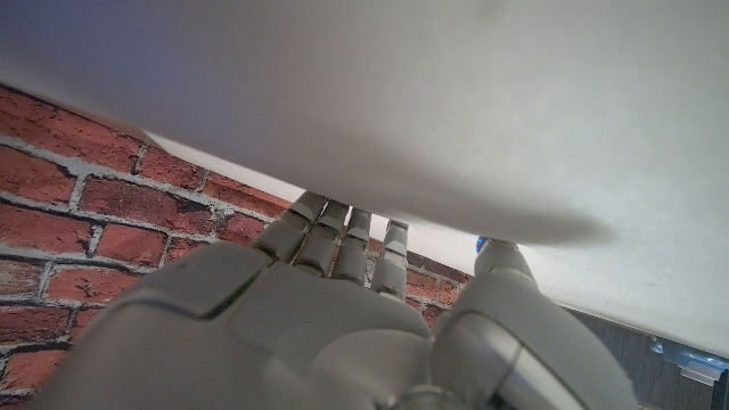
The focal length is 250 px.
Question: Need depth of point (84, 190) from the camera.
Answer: 16.4 in

